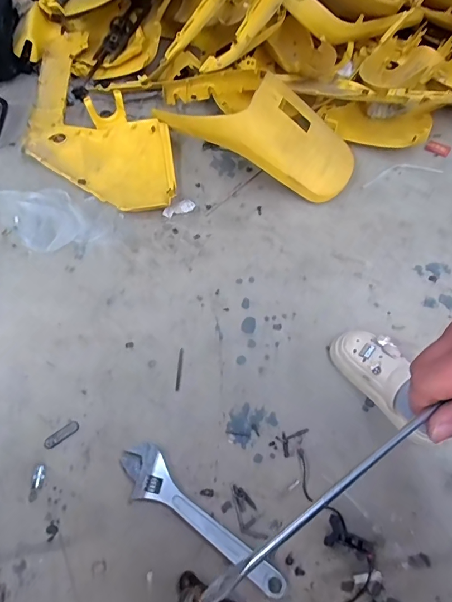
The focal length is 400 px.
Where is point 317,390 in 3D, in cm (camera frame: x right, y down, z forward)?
(19.2, 18.8, 83.6)

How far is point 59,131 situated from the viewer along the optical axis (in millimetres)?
1196

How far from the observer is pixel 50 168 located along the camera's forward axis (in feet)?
3.775

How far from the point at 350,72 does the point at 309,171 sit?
488 millimetres

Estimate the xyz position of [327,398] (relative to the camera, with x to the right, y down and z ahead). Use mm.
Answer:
(212, 204, 826)

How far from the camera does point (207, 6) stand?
3.821 ft

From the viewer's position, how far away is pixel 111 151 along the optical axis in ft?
3.861

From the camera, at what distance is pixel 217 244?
1.023 m

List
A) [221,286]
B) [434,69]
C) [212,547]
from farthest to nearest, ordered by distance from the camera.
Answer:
[434,69] → [221,286] → [212,547]

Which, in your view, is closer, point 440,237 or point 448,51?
point 440,237

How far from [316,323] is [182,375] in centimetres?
32.1

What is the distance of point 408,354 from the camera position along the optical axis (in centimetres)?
87.4

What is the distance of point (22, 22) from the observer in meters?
1.306

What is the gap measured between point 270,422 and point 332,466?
0.454 ft

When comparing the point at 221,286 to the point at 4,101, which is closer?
the point at 221,286

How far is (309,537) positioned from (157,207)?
0.820 m

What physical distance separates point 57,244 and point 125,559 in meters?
0.720

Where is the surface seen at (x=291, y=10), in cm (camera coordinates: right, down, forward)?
(20.8, -93.0, 127.2)

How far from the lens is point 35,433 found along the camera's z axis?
78.8 centimetres

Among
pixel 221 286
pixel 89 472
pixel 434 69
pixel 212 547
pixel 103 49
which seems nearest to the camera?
pixel 212 547

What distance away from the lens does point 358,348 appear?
0.813m

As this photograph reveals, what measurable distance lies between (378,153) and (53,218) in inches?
37.14

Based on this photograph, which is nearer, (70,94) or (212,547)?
(212,547)
